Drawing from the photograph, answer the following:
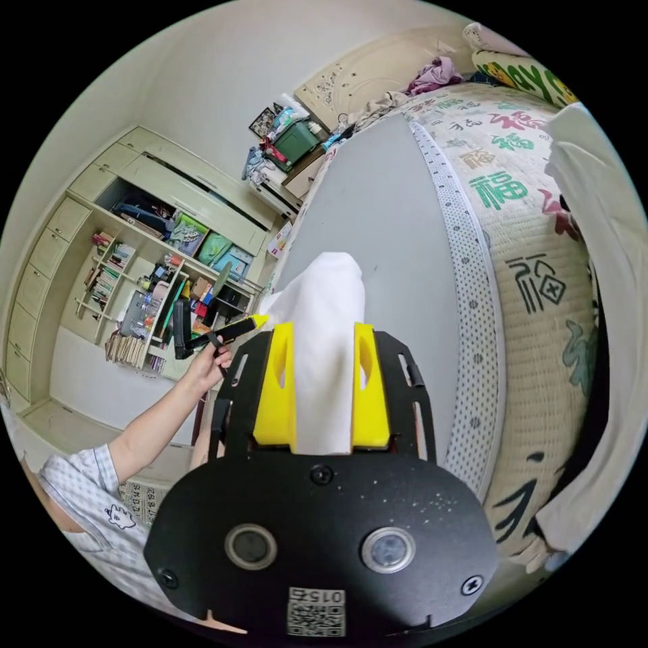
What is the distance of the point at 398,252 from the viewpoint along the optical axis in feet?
0.950

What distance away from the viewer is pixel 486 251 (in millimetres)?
198

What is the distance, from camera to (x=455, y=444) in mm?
146

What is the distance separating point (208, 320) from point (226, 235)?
3.877 feet

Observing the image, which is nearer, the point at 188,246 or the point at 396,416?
the point at 396,416

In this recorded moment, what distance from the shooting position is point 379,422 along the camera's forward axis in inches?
2.51

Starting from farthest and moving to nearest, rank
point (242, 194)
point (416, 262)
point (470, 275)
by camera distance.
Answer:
1. point (242, 194)
2. point (416, 262)
3. point (470, 275)

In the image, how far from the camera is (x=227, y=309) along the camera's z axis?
228.9cm

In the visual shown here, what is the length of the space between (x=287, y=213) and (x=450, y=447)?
251.0cm

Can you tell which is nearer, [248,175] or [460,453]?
[460,453]

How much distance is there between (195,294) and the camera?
1.958 m

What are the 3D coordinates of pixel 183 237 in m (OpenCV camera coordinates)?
(-1.718, -1.096, 1.754)

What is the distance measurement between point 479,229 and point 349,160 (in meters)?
0.822

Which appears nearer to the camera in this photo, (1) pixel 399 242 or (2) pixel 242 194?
(1) pixel 399 242

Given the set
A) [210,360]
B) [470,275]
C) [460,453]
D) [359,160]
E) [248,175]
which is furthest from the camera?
[248,175]

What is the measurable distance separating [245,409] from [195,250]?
259.7cm

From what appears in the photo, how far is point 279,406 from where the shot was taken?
69 mm

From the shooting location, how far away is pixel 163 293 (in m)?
1.652

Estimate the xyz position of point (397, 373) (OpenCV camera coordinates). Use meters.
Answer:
(0.033, 0.021, 0.083)

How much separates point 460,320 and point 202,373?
45.5 cm

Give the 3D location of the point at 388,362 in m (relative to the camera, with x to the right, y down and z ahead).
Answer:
(0.030, 0.016, 0.088)

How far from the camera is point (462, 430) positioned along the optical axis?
14.8 cm

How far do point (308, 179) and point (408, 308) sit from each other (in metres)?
1.896
